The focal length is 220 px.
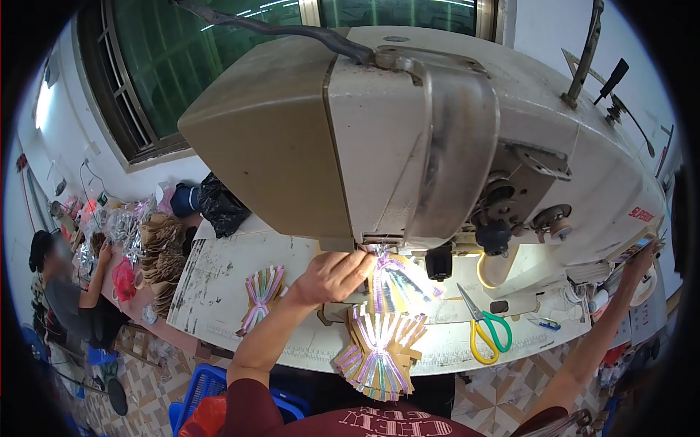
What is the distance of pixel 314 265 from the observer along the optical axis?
11.19 inches

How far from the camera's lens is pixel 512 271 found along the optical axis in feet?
1.042

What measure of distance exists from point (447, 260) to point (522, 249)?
10.43 inches

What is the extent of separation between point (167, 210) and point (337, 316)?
77.6 centimetres

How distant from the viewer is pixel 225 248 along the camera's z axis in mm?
548

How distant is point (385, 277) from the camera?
11.24 inches

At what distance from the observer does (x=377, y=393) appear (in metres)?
0.295

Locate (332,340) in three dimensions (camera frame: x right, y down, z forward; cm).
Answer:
(-3.0, 23.3, 39.5)

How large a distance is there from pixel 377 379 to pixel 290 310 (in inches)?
7.64

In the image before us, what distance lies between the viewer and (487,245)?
0.347ft

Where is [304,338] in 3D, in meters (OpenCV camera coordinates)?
(-0.086, 0.234, 0.400)

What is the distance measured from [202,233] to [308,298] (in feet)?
1.575

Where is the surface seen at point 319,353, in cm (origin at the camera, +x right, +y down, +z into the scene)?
(-5.5, 25.7, 38.1)

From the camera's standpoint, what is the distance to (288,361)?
370 millimetres

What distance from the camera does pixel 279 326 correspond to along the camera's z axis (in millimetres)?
300

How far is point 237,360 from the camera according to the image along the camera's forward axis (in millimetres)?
277
